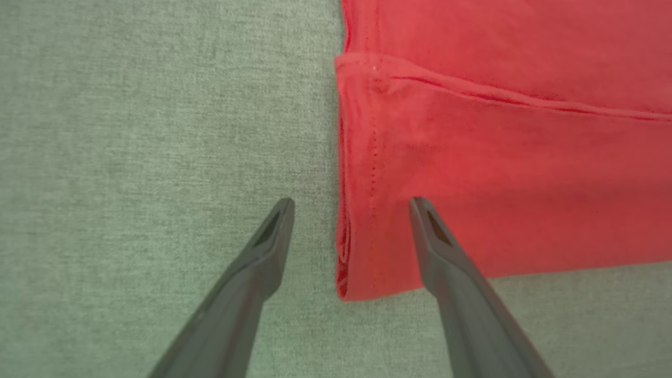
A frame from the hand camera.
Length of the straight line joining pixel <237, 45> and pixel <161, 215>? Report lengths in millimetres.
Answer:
74
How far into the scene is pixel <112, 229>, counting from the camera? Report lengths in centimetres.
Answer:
11.0
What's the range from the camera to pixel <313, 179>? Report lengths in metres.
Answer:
0.118
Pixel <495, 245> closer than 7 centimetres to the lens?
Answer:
No
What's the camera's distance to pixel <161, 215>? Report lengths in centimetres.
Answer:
11.2
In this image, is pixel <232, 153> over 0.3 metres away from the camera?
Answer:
No
